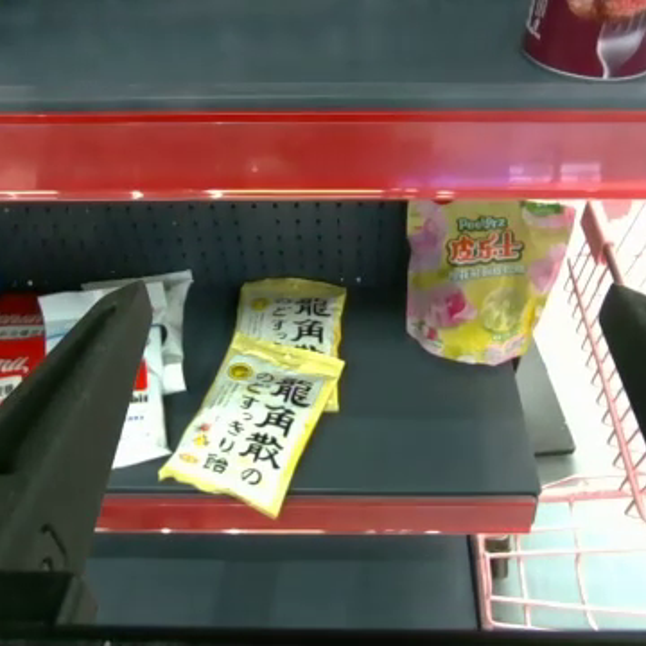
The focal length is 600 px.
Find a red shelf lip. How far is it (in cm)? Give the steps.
Position in the image: (471, 153)
Edges: (258, 111), (258, 197)
Size in pixels = 197 - 111 = 86 px
Real size ≈ 3.9 cm
Distance = focal length × real size / size in pixels = 600 × 3.9 / 86 = 27.2 cm
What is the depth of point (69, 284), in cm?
78.1
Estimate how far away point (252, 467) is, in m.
0.587
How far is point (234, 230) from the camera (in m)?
0.723
